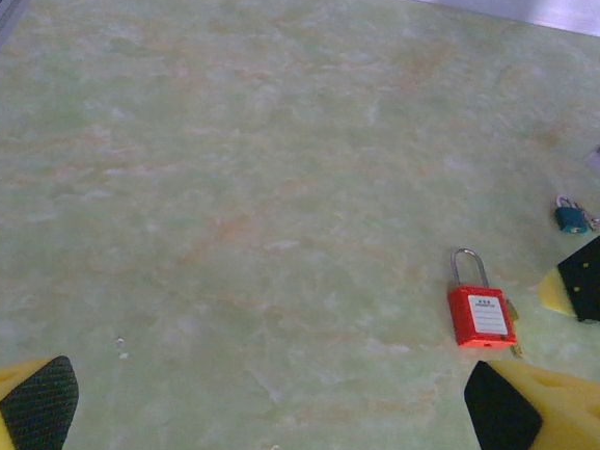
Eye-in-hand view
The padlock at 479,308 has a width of 1.7 inches.
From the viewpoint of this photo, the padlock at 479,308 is 12.8 inches away.
